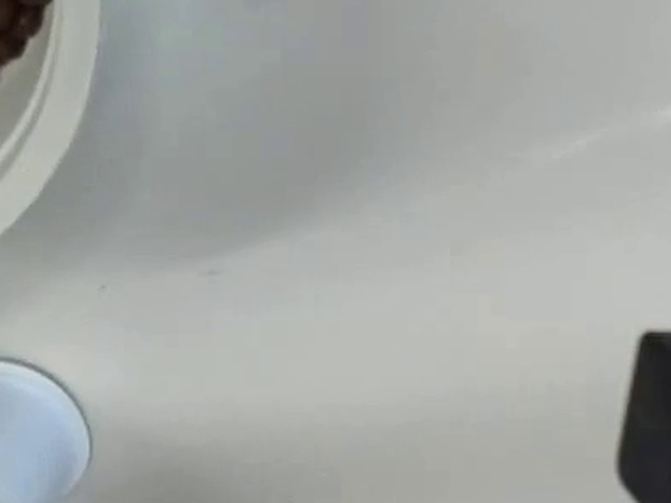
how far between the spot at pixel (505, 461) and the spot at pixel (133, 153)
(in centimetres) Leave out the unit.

12.3

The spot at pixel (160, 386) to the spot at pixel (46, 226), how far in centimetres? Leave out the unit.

5.5

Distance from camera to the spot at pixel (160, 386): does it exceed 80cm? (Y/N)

N.

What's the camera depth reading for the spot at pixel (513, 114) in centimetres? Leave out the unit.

29.1

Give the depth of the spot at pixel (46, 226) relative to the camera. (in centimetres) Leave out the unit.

32.2

